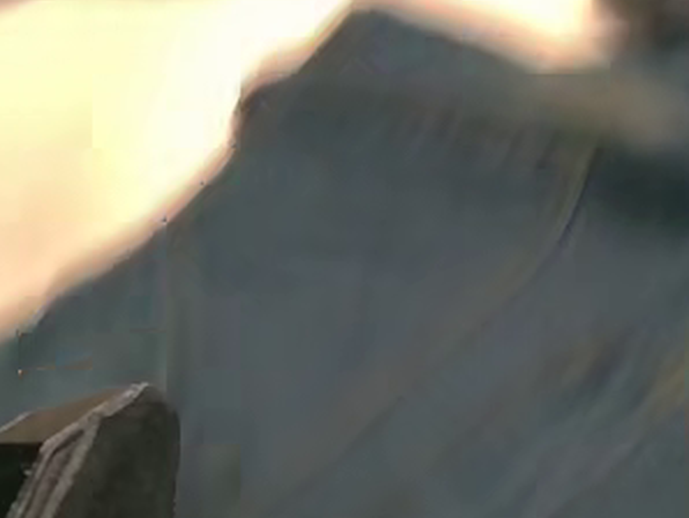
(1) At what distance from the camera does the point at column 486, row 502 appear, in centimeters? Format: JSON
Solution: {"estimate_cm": 23.0}
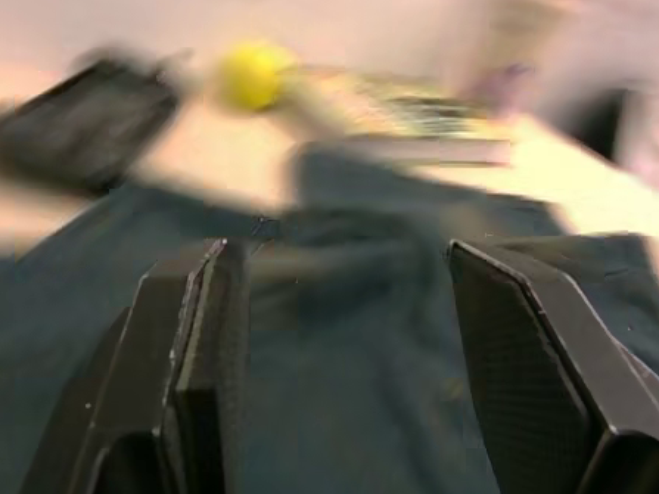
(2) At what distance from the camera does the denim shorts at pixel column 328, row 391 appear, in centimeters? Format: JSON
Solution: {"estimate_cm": 27.7}
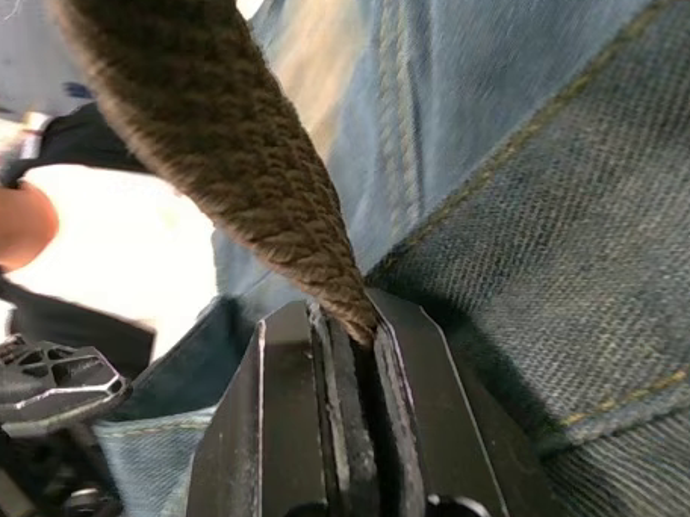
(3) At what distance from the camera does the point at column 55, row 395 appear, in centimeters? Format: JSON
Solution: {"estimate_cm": 19.4}
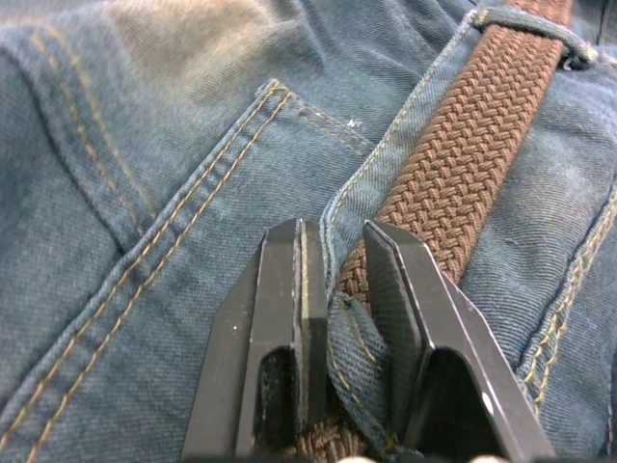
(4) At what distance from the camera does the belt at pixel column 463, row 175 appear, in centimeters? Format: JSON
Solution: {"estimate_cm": 10.7}
